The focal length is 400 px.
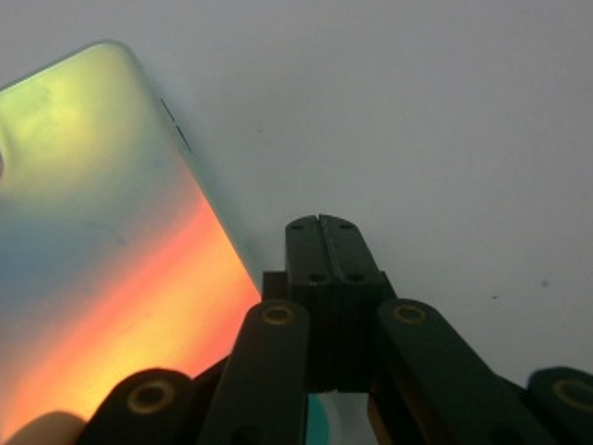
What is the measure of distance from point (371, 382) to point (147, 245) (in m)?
0.060

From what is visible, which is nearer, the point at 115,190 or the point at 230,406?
the point at 230,406

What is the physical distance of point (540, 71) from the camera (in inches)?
5.52

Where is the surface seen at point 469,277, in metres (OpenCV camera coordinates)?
(0.049, 0.015, 0.114)

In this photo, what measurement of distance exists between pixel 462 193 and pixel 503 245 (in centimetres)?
1.9

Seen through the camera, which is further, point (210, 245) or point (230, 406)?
point (210, 245)

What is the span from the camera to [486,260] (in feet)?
0.380

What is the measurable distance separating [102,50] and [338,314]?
0.430 ft

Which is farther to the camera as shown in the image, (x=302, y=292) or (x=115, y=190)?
(x=115, y=190)

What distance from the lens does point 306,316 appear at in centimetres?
7.0

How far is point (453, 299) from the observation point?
112 mm

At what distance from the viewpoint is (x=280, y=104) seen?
138 mm

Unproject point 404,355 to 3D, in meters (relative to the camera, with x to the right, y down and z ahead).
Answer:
(0.016, 0.020, 0.061)

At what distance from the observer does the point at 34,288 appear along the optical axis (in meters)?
0.094

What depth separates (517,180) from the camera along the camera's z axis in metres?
0.125

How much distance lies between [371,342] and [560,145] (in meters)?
0.099

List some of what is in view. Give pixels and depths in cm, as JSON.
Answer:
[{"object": "case", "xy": [76, 251], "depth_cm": 9.7}]

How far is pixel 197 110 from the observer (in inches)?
5.44
